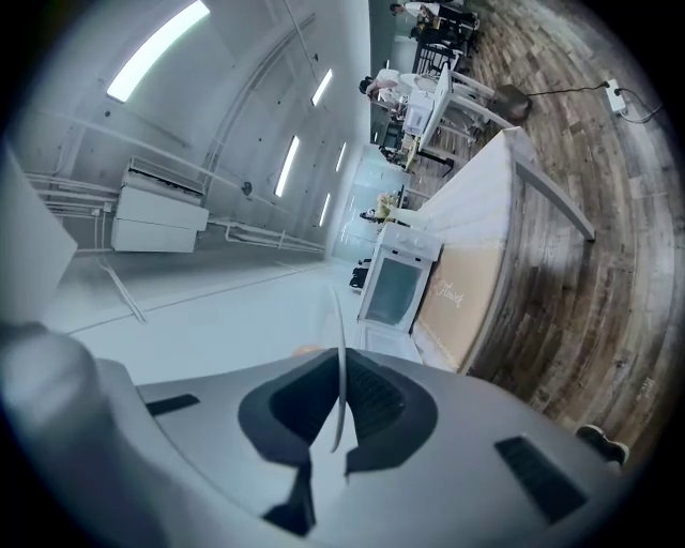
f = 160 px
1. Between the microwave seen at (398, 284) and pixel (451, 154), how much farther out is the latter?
31.4 in
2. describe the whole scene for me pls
It's a fisheye view, turned on its side, of a large bright workspace with long ceiling lights. Tables run off into the background with a few people around them, and a white appliance with a dark window sits on the nearest one. The gray and black gripper fills the near edge of the frame.
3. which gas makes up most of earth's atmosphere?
Nitrogen
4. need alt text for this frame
A sideways fisheye view from a gripper in a bright room with people at work tables and a white appliance on a table nearby.
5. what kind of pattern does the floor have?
Wood-look planks
